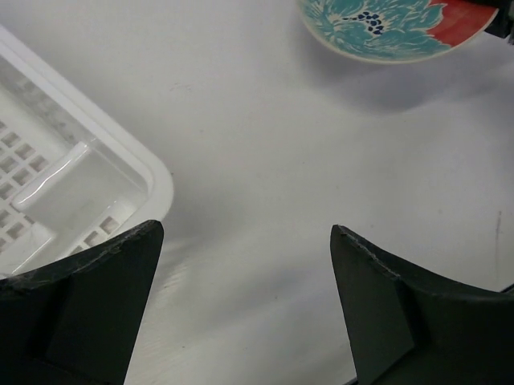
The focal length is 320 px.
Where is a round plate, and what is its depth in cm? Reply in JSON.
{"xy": [377, 31], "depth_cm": 35.3}
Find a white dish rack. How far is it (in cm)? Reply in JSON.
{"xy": [81, 182], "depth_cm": 26.0}
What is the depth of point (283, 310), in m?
0.336
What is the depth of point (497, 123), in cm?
46.4
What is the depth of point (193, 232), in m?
0.342
